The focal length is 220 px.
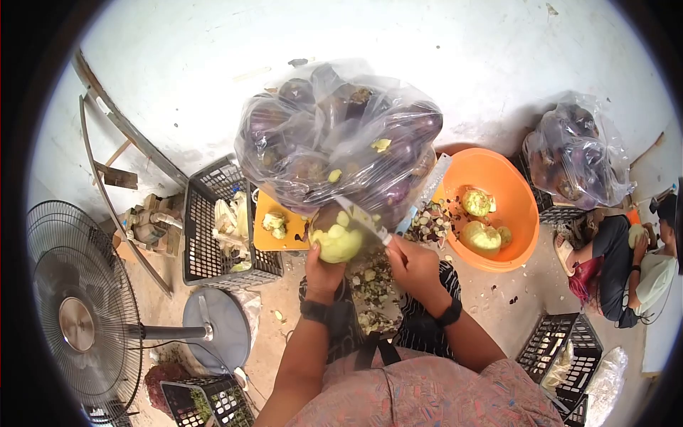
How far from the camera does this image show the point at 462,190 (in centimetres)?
93.9

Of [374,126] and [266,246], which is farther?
[266,246]

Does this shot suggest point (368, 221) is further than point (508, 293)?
No

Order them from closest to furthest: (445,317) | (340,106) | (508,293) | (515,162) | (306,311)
(445,317)
(306,311)
(340,106)
(508,293)
(515,162)

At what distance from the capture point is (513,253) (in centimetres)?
74.4

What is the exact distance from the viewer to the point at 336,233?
369mm

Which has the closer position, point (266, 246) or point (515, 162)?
point (266, 246)

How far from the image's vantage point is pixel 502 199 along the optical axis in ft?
2.867

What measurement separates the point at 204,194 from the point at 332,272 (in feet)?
2.628

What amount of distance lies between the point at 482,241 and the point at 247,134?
2.609 feet

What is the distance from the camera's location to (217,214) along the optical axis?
0.882 m

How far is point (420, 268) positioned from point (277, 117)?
40.2 cm

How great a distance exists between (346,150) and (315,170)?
70 mm

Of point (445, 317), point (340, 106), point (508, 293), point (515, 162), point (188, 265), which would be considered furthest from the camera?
point (515, 162)

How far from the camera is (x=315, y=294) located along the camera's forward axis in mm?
392

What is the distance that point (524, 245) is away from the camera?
0.756 metres

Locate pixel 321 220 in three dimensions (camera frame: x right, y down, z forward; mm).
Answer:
(-71, -9, 385)

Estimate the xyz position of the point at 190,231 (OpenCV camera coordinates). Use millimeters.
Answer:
(-663, 23, 663)

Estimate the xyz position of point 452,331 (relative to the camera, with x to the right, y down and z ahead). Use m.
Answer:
(0.153, 0.176, 0.314)

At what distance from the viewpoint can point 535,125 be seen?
688mm

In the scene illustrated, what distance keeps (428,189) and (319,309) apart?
45.1 centimetres

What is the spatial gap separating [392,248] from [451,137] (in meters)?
0.743

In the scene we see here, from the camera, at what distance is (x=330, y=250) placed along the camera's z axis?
0.377 m
